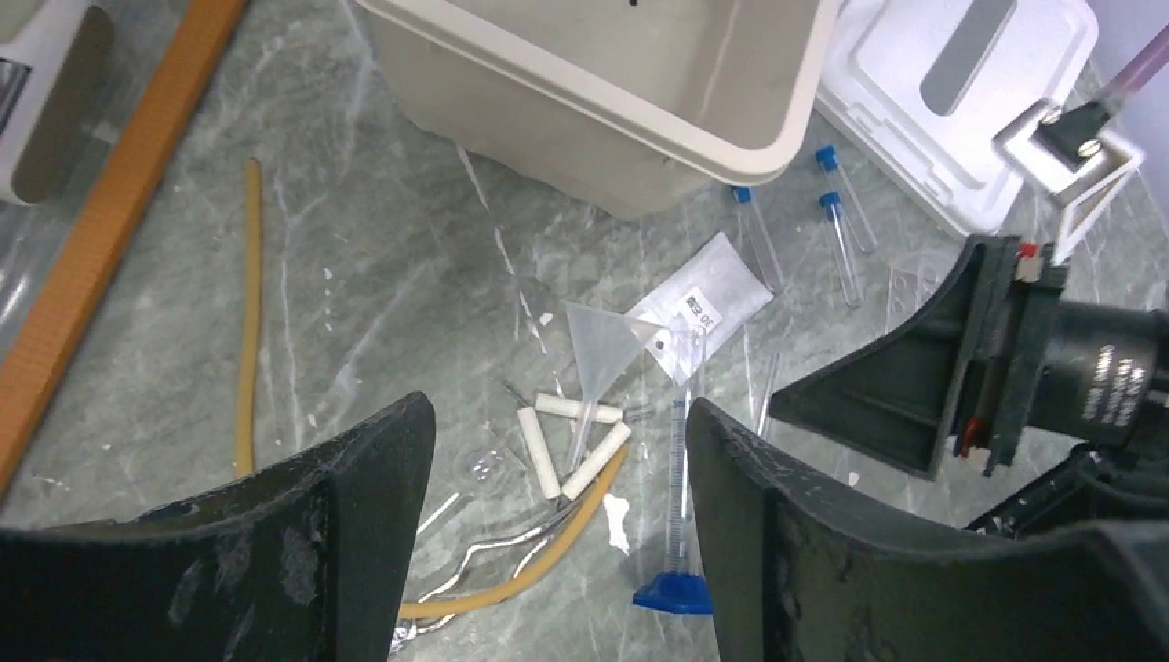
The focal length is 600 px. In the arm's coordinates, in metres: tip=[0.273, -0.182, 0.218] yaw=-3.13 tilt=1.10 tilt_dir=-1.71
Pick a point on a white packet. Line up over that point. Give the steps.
White packet: pixel (712, 295)
Where the gripper would land: (469, 429)
Offset right in the picture ≈ 0.157 m
Offset up in the picture ≈ 0.093 m
Picture right, in the arm's axes = (cos(yaw), sin(yaw)) = (cos(-3.13), sin(-3.13)) = (-1.000, -0.012)
Picture up, in the arm's axes = (-sin(yaw), cos(yaw)) = (0.012, -1.000)
Move = offset right × picture right + offset up × picture up = 0.157 × (-1.000, -0.012) + 0.093 × (0.012, -1.000) = (-0.156, -0.095) m
Target = tip + move = (0.273, -0.182) + (-0.156, -0.095) = (0.117, -0.277) m
Length of the move = √((-0.156)² + (-0.095)²) = 0.183 m
Lined up already (within 0.02 m)? 0.183 ≥ 0.02, so no
